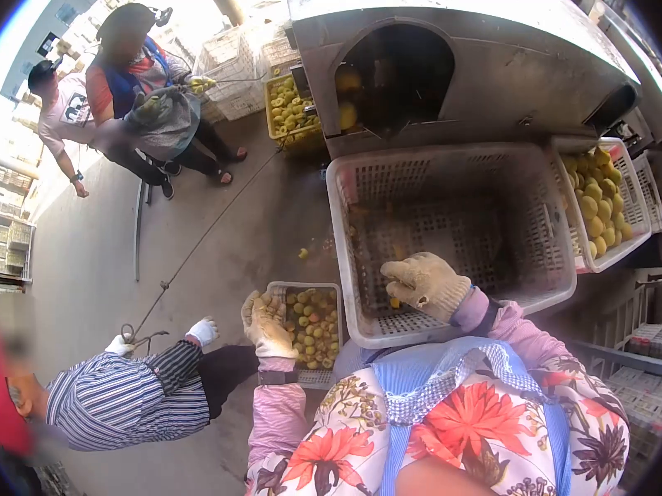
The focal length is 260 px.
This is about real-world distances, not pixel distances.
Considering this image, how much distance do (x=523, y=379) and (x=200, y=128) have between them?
1.87m

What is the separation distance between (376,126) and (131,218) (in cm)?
226.0

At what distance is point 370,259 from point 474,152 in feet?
1.30

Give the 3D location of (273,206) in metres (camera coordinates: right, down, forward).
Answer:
(-0.365, -0.265, 1.583)

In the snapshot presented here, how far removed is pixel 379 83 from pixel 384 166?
6.88 inches

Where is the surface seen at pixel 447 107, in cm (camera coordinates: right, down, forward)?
(21.4, -25.6, 37.8)

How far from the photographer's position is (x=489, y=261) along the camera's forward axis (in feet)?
2.14

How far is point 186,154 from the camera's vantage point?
1600 mm

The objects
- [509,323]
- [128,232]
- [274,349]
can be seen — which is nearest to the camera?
[509,323]

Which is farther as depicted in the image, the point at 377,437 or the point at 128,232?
the point at 128,232

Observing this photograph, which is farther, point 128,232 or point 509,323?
point 128,232

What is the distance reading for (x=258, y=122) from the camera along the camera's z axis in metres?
1.77

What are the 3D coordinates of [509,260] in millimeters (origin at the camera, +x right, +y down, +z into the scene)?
(541, 36, 634)

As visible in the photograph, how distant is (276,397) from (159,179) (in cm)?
201.6

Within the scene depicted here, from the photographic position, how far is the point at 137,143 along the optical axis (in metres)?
0.92

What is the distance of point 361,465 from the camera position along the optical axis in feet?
0.49

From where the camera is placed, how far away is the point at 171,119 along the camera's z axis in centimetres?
100.7

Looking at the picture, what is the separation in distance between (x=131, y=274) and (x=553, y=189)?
2.52 meters

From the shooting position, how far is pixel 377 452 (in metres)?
0.16

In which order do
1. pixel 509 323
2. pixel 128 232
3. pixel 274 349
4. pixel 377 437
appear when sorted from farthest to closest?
1. pixel 128 232
2. pixel 274 349
3. pixel 509 323
4. pixel 377 437

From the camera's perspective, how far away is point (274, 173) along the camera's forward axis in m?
1.59

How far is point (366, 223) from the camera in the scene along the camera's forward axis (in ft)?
2.36

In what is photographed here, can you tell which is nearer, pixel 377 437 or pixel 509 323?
pixel 377 437
